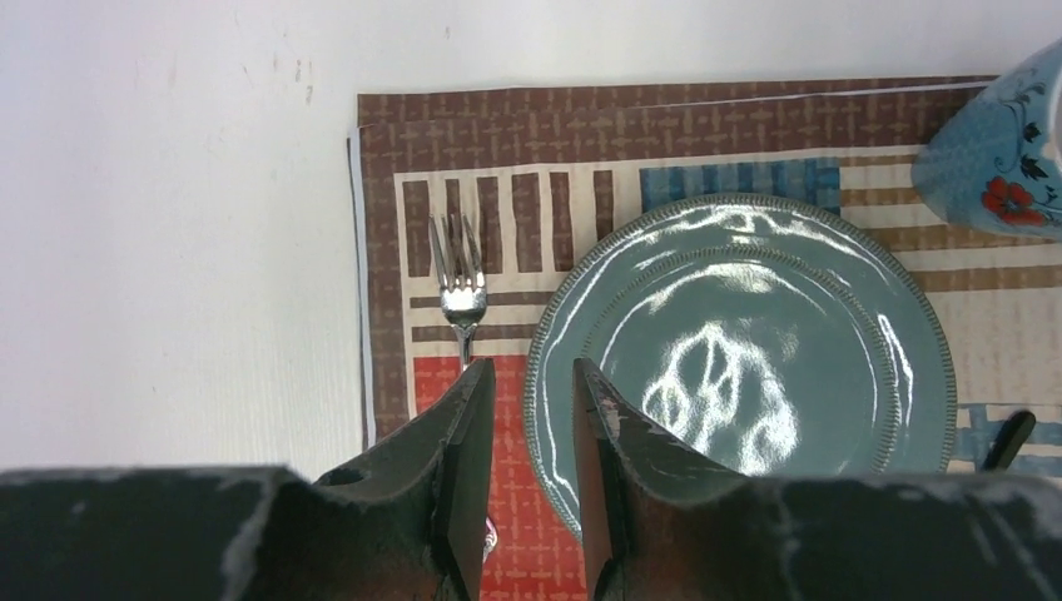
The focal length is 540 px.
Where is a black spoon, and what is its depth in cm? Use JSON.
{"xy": [1016, 431], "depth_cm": 28.5}
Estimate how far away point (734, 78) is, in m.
0.298
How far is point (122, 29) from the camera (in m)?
0.328
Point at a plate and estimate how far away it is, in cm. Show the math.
Pixel: (750, 318)
Edges: (525, 386), (933, 313)
Size in pixels = sqrt((933 - 525)^2 + (386 - 313)^2) = 414 px
Real size: about 21.2 cm
Depth = focal length * real size / size in pixels = 540 * 21.2 / 414 = 27.7 cm
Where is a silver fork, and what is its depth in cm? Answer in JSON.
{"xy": [458, 268], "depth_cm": 31.3}
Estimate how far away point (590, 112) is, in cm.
30.2
